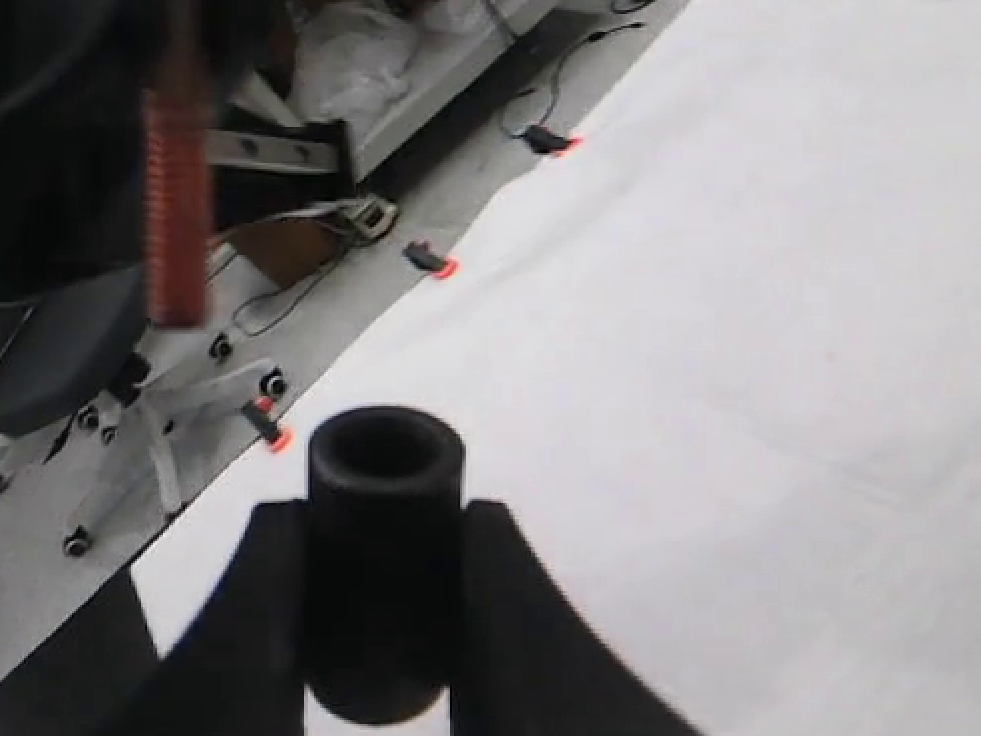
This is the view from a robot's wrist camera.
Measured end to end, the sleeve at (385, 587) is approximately 3.5 cm.
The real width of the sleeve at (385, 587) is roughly 1.7 cm.
